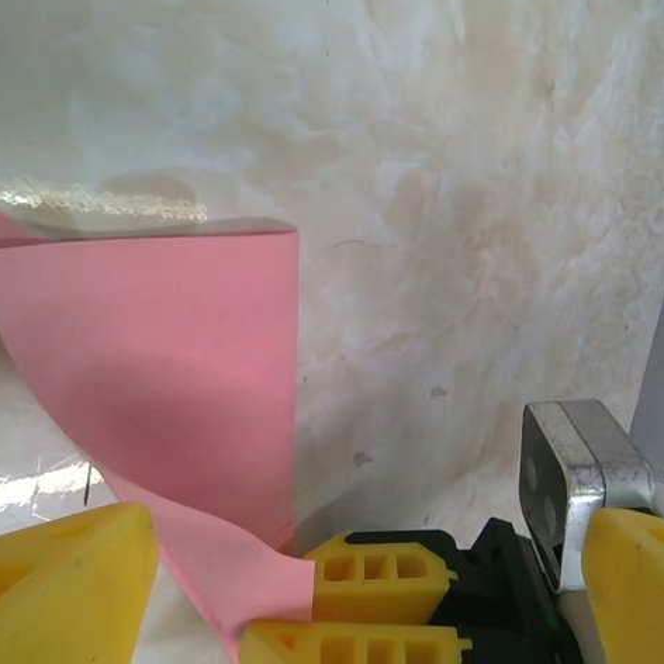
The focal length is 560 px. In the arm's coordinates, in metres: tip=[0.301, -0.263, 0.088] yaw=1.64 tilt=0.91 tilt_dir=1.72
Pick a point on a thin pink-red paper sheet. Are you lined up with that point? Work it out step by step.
Thin pink-red paper sheet: pixel (155, 343)
Spot straight below the gripper: (135, 399)
Error right in the image ≈ 0.007 m
Error up in the image ≈ 0.012 m
Image right, in the arm's axes = (cos(yaw), sin(yaw)) = (cos(1.64), sin(1.64)) = (-0.069, 0.998)
Image up, in the arm's axes = (-sin(yaw), cos(yaw)) = (-0.998, -0.069)
Move = error right · image right + error up · image up = 0.007 · (-0.069, 0.998) + 0.012 · (-0.998, -0.069) = (-0.012, 0.006) m
Goal = tip + move = (0.301, -0.263) + (-0.012, 0.006) = (0.289, -0.257) m
Distance to move = √((-0.012)² + 0.006²) = 0.013 m
Lined up (within 0.02 m)? 0.013 < 0.02, so yes
